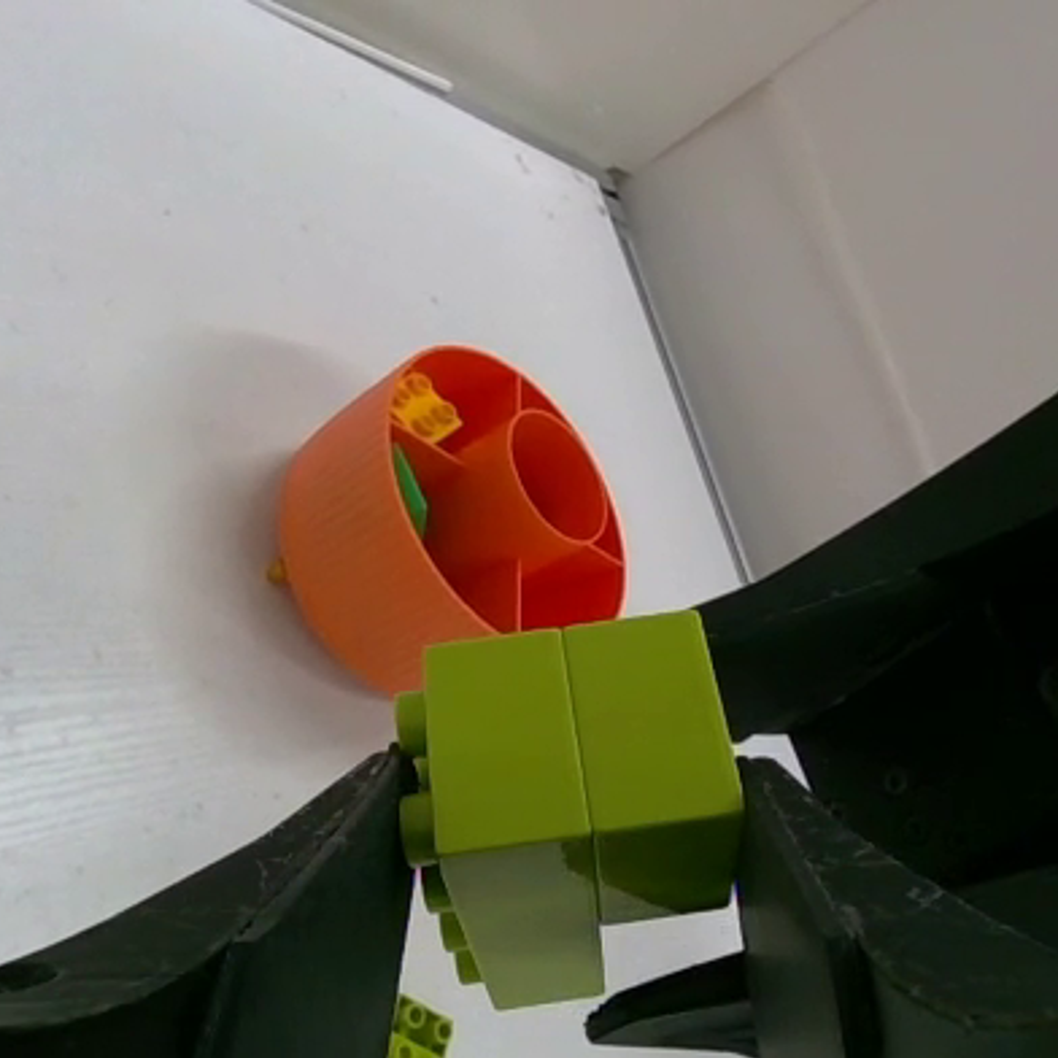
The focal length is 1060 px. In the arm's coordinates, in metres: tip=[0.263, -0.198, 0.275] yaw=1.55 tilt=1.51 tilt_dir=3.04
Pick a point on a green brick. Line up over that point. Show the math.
Green brick: pixel (649, 713)
Where the gripper would land: (570, 778)
Error right in the image ≈ -0.005 m, after correcting for the viewing angle (in raw pixels, the point is right of the landing spot)
Error up in the image ≈ 0.001 m
Image right, in the arm's axes = (cos(yaw), sin(yaw)) = (cos(1.55), sin(1.55)) = (0.021, 1.000)
Image up, in the arm's axes = (-sin(yaw), cos(yaw)) = (-1.000, 0.021)
Move = error right × image right + error up × image up = -0.005 × (0.021, 1.000) + 0.001 × (-1.000, 0.021) = (-0.001, -0.005) m
New position = tip + move = (0.263, -0.198) + (-0.001, -0.005) = (0.262, -0.203) m
Distance to move = √((-0.001)² + (-0.005)²) = 0.005 m
Lined up already (within 0.02 m)? 0.005 < 0.02, so yes
